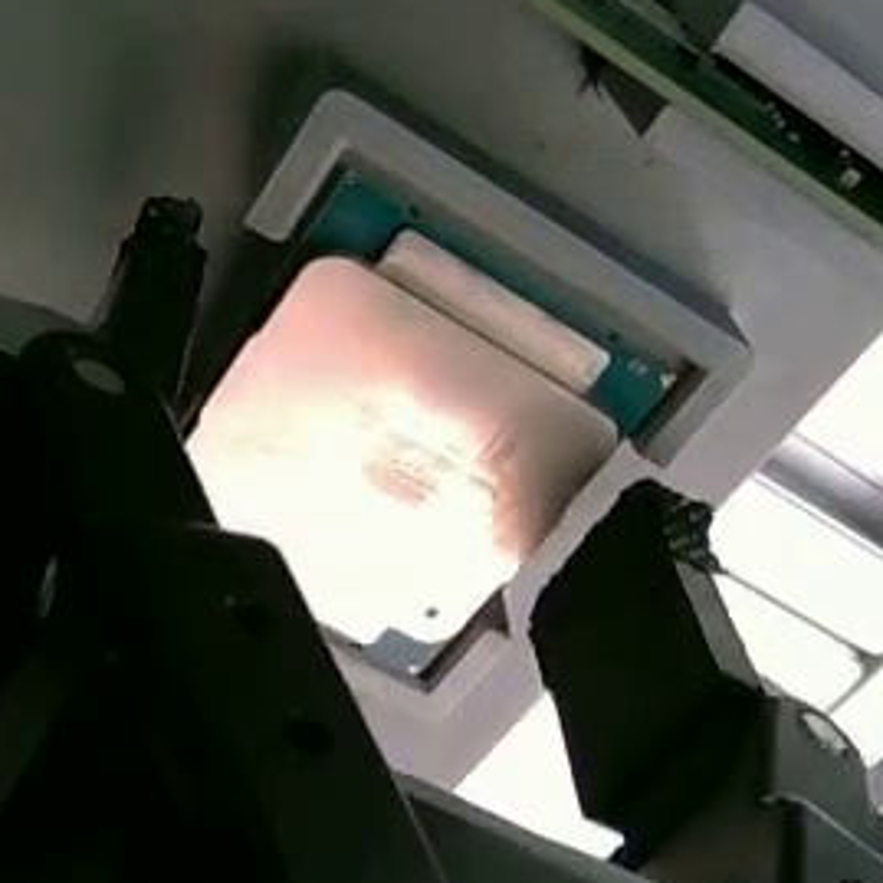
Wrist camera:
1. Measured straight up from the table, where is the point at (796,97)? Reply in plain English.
It's 2.7 cm up.
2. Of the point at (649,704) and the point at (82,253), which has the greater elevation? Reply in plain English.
It's the point at (649,704).
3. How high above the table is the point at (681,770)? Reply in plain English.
It's 5.9 cm up.
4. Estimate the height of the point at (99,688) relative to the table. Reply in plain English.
It's 8.0 cm up.
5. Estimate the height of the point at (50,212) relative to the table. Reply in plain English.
Its height is 0.0 cm.
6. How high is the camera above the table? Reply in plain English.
The camera is at 14.7 cm.
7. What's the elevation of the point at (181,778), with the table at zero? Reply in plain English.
Its height is 9.1 cm.
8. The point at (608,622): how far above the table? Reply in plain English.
Its height is 3.8 cm.
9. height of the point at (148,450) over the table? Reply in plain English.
It's 5.8 cm up.
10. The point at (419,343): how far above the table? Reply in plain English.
It's 1.8 cm up.
